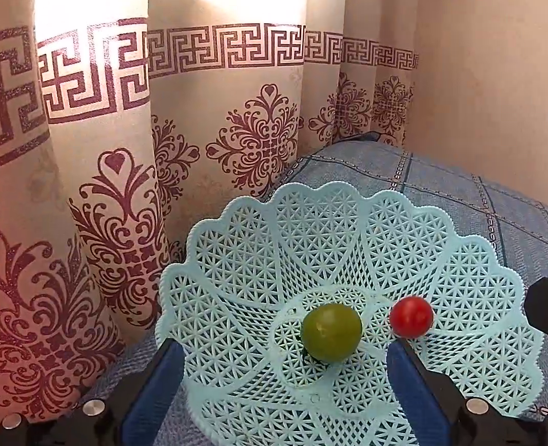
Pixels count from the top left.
Compute the norm of the vector from point (x=66, y=169) to point (x=101, y=113). In m, please. Reply in plain English. Around 0.038 m, point to point.
Between point (x=123, y=356) and point (x=255, y=168), what's the distance? In m, please. Reply in plain English. Straight line: 0.257 m.
Report the depth value at point (x=472, y=67). In m, please. Reply in plain English. It's roughly 0.818 m from the lens.
How far into the scene is point (x=123, y=356), counting from the camera? In m, please. Reply in plain English. Roughly 0.170 m from the viewpoint.
